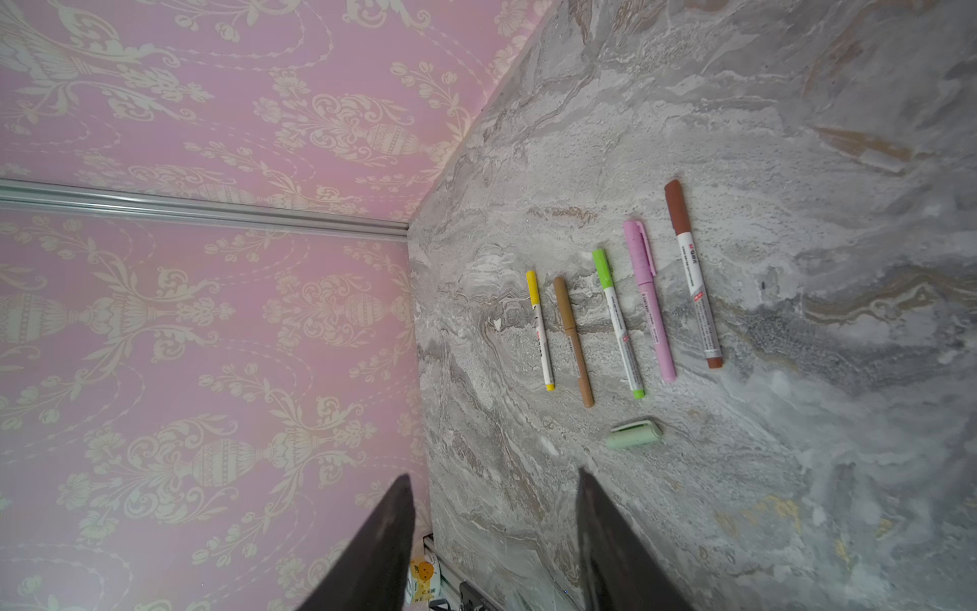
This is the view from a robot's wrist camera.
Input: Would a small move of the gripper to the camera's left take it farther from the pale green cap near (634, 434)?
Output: yes
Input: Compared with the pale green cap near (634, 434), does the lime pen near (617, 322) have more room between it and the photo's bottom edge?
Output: yes
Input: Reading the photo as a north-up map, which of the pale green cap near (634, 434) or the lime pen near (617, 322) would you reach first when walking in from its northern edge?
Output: the lime pen
